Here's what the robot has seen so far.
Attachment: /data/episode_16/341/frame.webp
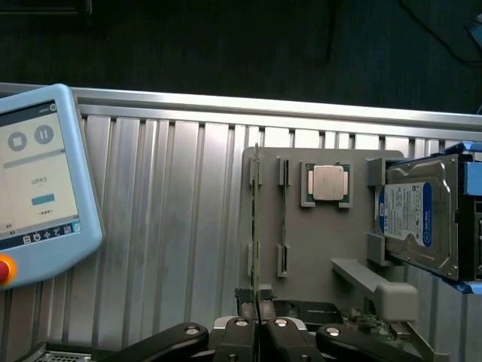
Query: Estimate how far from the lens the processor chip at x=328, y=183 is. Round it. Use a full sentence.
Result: The depth of the processor chip at x=328, y=183 is 37 cm.
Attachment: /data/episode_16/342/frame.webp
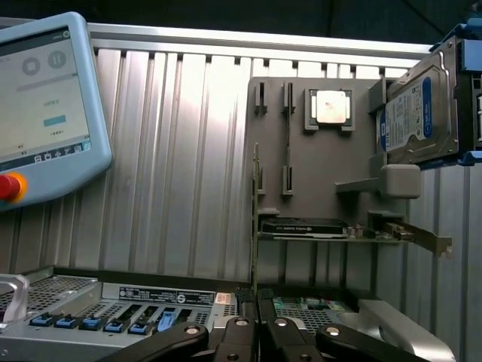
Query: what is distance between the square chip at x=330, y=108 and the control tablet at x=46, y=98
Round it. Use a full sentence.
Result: The segment joining the square chip at x=330, y=108 and the control tablet at x=46, y=98 has a length of 36 cm.
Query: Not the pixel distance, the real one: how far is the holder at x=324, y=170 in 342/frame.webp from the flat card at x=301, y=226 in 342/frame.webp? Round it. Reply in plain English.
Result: Straight-line distance, the holder at x=324, y=170 in 342/frame.webp to the flat card at x=301, y=226 in 342/frame.webp: 11 cm.
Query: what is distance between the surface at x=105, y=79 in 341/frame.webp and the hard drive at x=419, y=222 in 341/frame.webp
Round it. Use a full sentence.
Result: As the crow flies, the surface at x=105, y=79 in 341/frame.webp to the hard drive at x=419, y=222 in 341/frame.webp is 131 cm.
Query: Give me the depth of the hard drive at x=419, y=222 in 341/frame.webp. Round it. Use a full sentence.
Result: The estimated depth of the hard drive at x=419, y=222 in 341/frame.webp from the camera is 28 cm.
